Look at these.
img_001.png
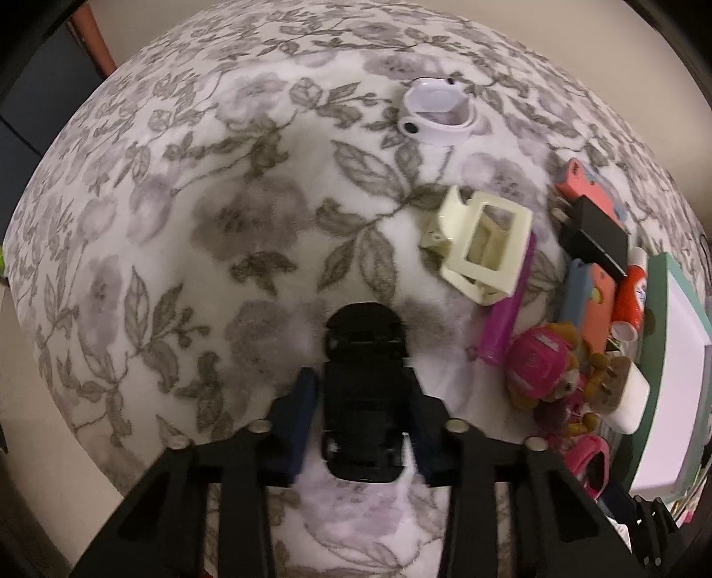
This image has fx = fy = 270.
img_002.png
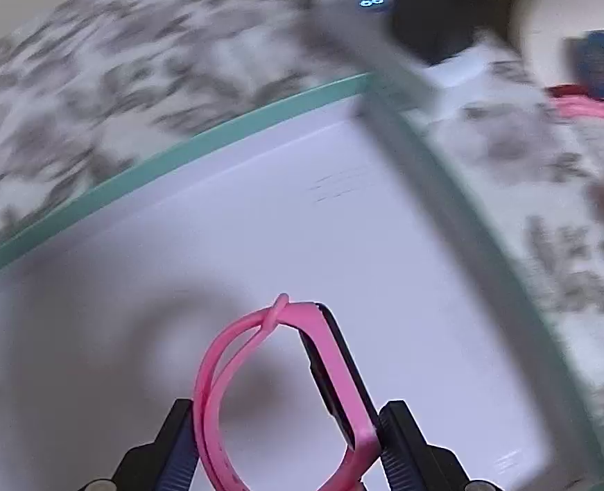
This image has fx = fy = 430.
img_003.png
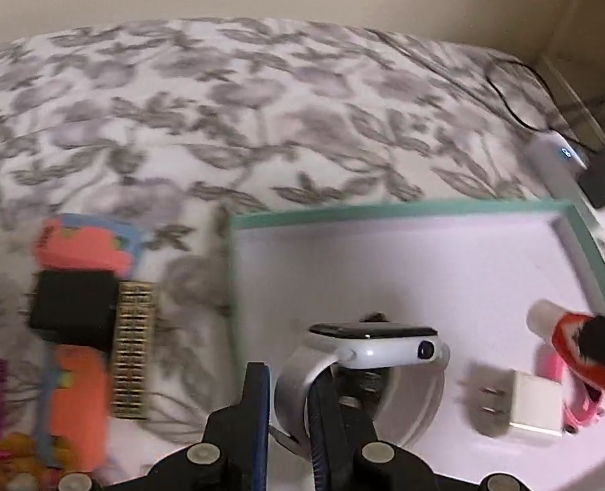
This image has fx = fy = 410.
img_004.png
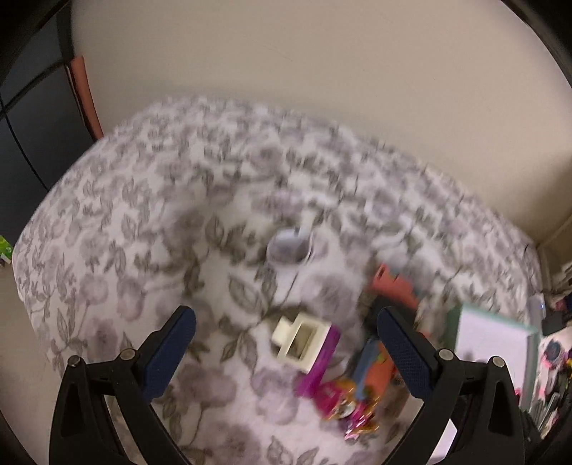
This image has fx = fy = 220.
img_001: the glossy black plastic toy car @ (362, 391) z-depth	10.4 centimetres
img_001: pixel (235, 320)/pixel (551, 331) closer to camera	pixel (551, 331)
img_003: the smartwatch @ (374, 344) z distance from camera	11.0 centimetres
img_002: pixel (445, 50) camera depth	20.8 centimetres
